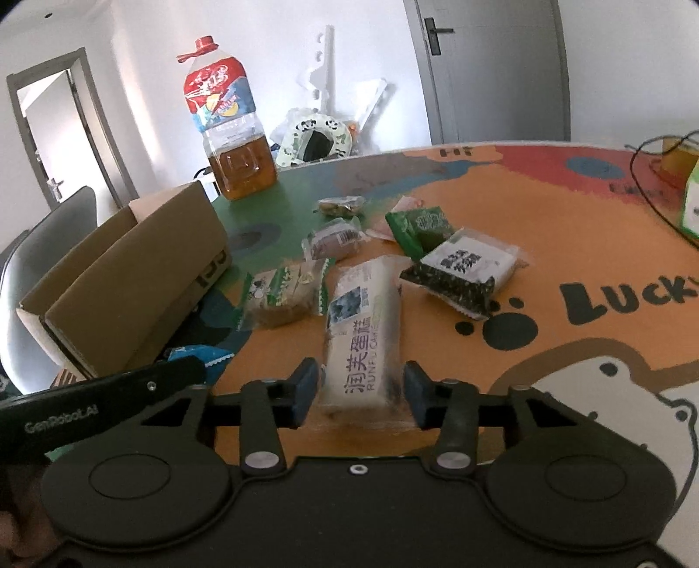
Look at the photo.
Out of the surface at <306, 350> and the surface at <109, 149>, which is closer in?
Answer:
surface at <306, 350>
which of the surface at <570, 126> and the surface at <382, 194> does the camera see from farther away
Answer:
surface at <570, 126>
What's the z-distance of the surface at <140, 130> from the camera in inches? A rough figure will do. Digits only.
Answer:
80
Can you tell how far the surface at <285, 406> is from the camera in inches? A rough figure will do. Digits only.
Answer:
4
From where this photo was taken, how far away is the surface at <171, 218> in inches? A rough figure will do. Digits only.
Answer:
10
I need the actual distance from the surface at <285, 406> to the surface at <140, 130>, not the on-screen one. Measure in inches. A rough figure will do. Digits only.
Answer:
116
